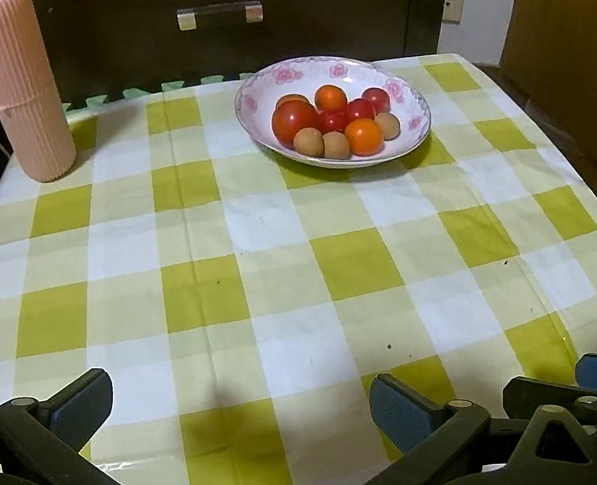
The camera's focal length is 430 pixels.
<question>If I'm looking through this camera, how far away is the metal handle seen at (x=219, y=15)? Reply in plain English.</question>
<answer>That's 16.0 in.</answer>
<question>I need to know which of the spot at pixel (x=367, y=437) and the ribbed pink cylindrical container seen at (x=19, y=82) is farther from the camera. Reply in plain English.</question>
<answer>the ribbed pink cylindrical container seen at (x=19, y=82)</answer>
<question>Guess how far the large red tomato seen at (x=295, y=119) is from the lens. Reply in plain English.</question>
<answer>The depth is 14.0 in.</answer>
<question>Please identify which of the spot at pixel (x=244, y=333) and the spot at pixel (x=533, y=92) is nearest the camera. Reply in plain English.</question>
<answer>the spot at pixel (x=244, y=333)</answer>
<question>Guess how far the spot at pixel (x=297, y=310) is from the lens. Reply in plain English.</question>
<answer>I'd estimate 11.1 in.</answer>
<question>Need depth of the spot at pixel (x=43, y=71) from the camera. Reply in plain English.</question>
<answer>Its depth is about 11.3 in.</answer>
